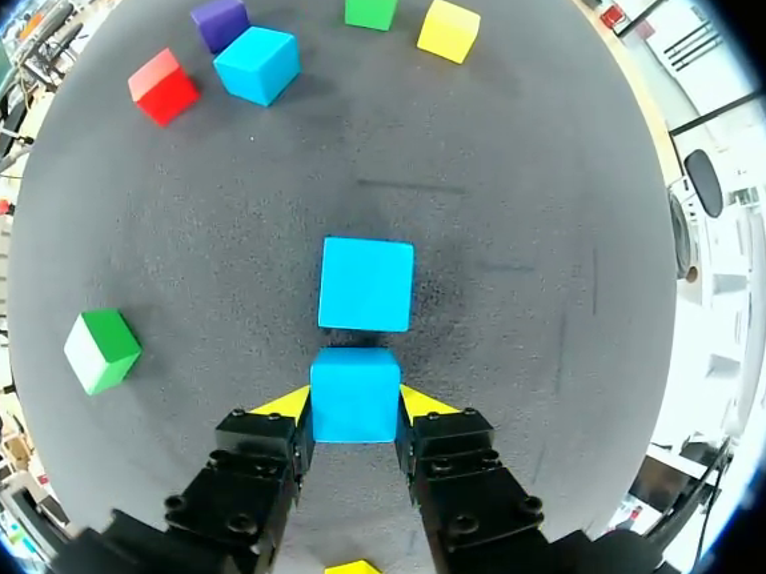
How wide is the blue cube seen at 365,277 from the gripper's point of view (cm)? 2.9
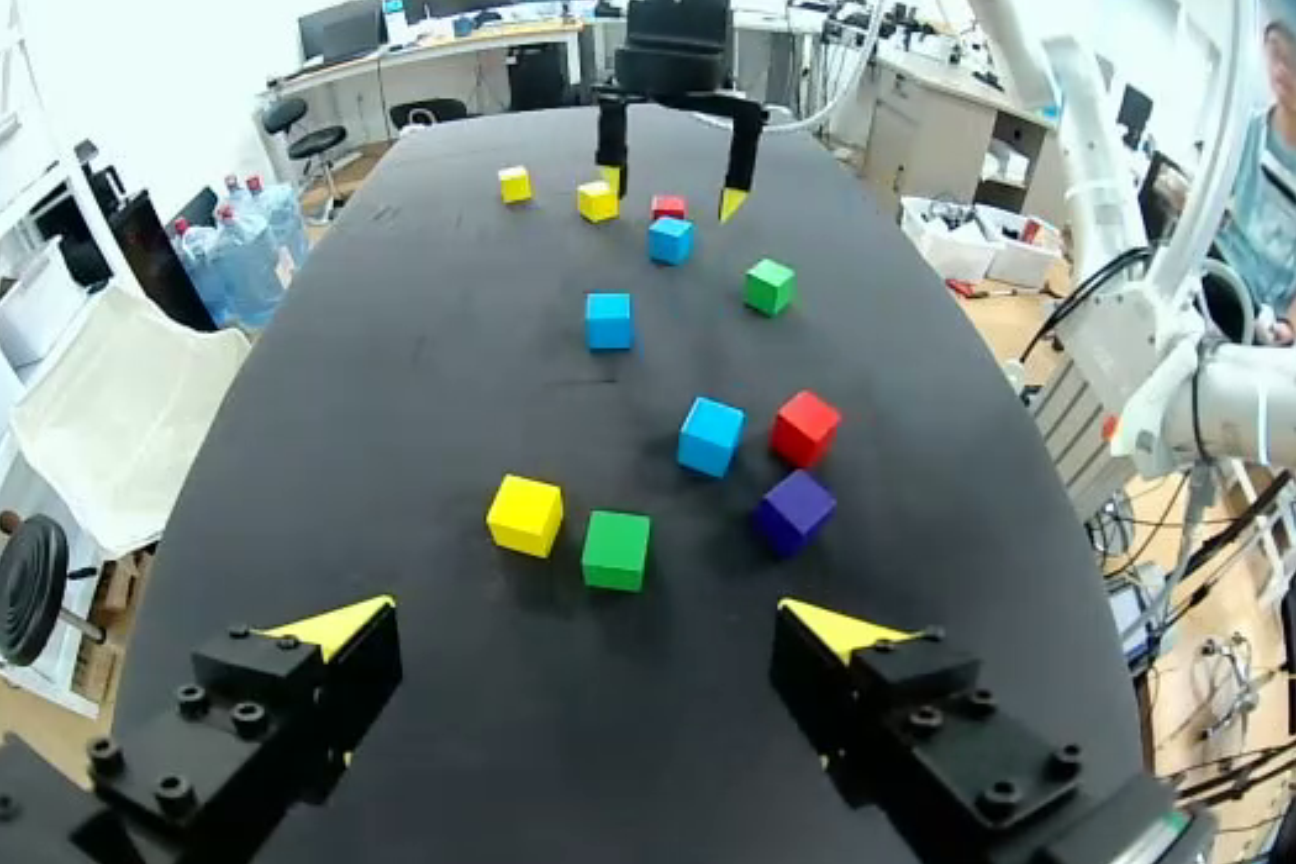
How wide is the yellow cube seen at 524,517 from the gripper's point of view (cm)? 3.6
